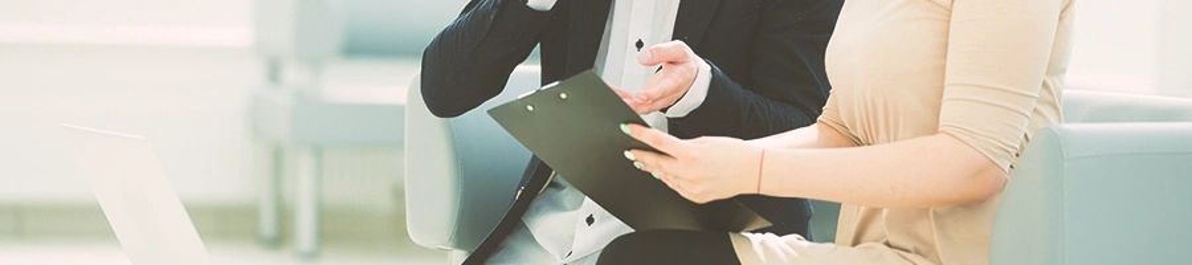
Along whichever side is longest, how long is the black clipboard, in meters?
0.29 m
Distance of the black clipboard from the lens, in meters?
2.02 m
